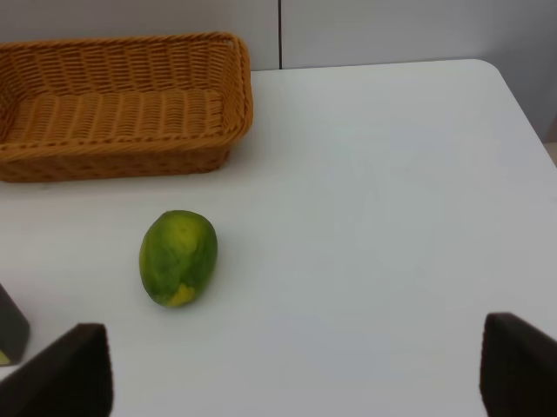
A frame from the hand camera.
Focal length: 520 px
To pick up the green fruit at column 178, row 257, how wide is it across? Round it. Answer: Somewhere near 6 centimetres.
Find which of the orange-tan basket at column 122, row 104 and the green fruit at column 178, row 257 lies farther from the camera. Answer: It would be the orange-tan basket.
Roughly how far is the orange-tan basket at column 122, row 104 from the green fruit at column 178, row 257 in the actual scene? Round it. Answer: Close to 29 centimetres.
